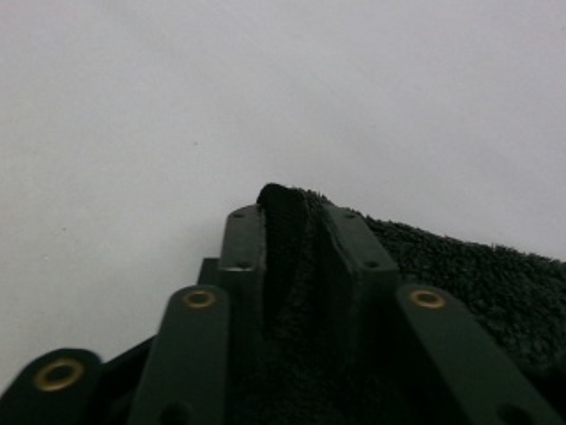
Q1. Between the spot at 154,71 and the spot at 32,229, what's closest to the camera?
A1. Closer: the spot at 32,229

Q2. Under 0.2 metres from the camera, the spot at 257,185? Answer yes or no.
A2. yes

Q3. Tell me how far into the scene the spot at 504,324 sits, measured from the camera.
A3. The depth is 0.100 metres.

